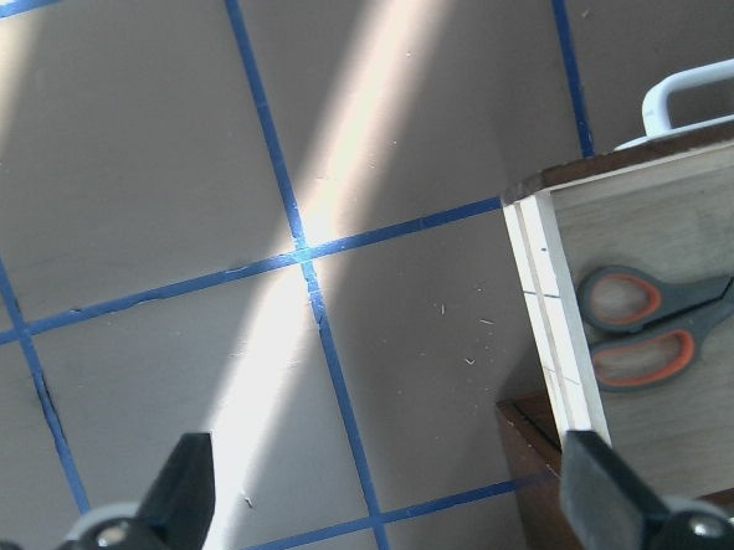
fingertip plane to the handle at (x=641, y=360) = 19.1 cm.
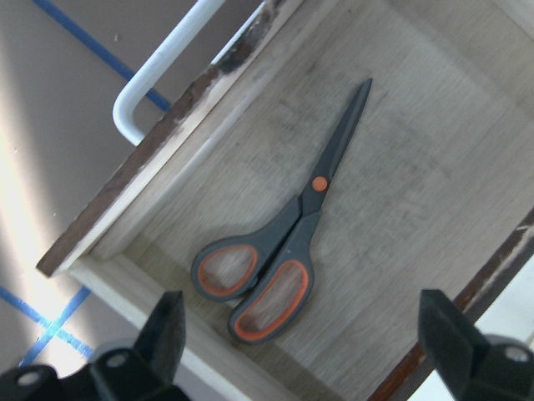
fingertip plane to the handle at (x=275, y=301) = 9.9 cm.
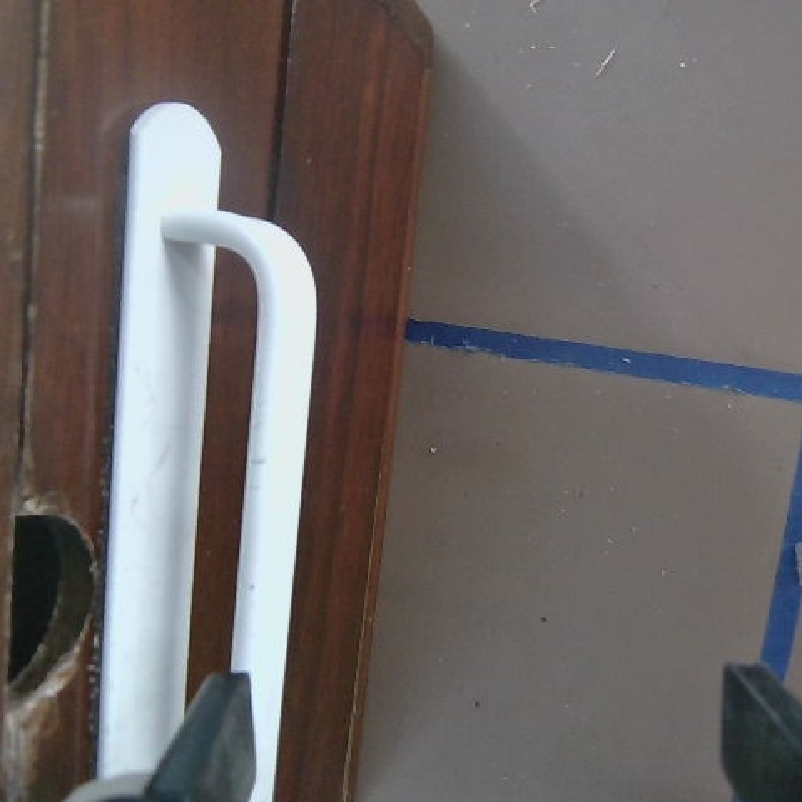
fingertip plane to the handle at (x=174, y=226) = 0.7 cm.
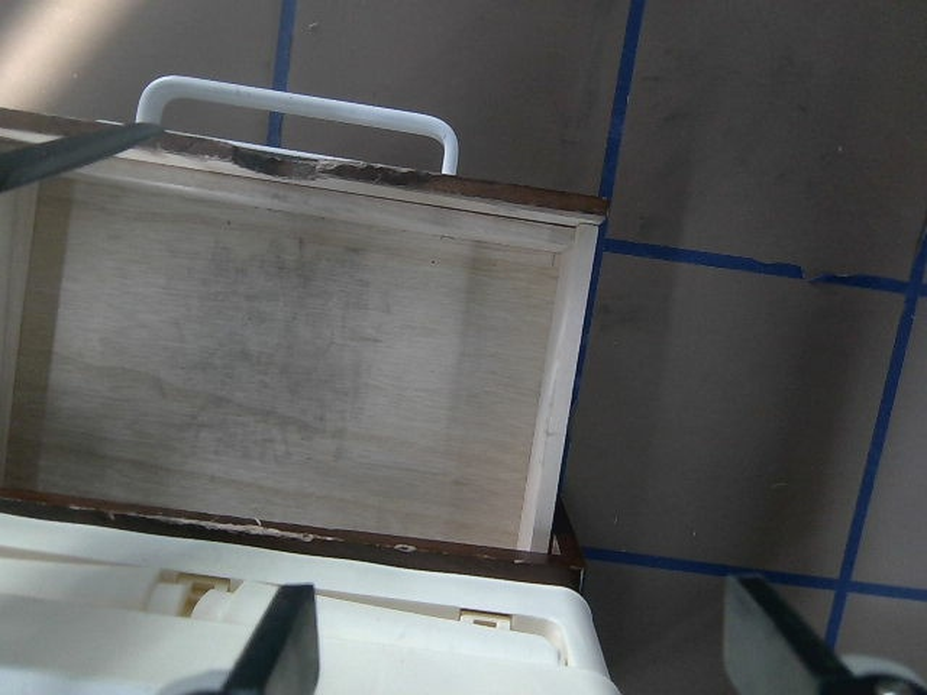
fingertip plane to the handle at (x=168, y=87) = 19.1 cm.
